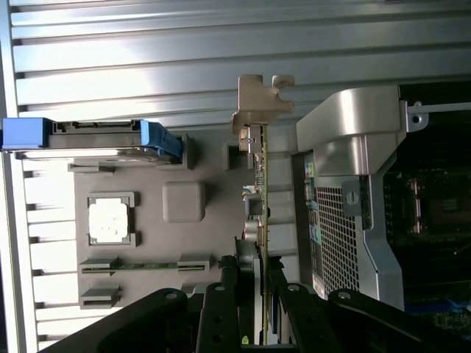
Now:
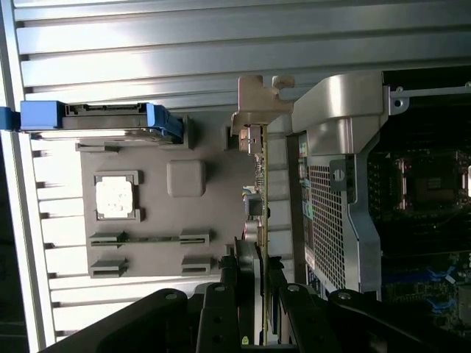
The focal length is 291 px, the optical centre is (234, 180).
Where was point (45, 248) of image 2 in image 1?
[33, 275]
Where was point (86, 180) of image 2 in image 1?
[79, 202]
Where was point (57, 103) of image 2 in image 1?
[43, 120]
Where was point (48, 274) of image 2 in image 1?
[36, 304]
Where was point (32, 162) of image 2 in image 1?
[23, 183]
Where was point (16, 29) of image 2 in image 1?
[13, 46]
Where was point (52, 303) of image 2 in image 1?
[38, 336]
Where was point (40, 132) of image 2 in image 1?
[25, 152]
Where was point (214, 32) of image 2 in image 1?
[215, 49]
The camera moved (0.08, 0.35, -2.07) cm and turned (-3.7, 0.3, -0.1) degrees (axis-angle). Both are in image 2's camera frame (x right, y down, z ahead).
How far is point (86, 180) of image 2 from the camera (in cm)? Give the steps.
Same point in image 1: (79, 202)
Lens distortion: small
With the camera's turn undone = (79, 202) rotated by (3.7, -0.3, 0.1) degrees = (77, 183)
Disparity in x = 77 - 86 = -9 px, too small to triangulate
Depth ≈ 36.2 cm
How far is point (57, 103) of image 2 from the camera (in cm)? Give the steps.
Same point in image 1: (43, 120)
Lens distortion: small
With the camera's turn undone = (43, 120) rotated by (3.7, -0.3, 0.1) degrees = (38, 100)
Disparity in x = 38 - 57 = -19 px
Pixels from centre = 38 - 234 = -196 px
Depth = (focal length · move right - pixels from centre · move ahead) / disparity = (291 · 0.08 - (-196) · (-2.07)) / (-19) = (23.28 - 405.72) / (-19) = -382.44 / (-19) = 20.1 cm
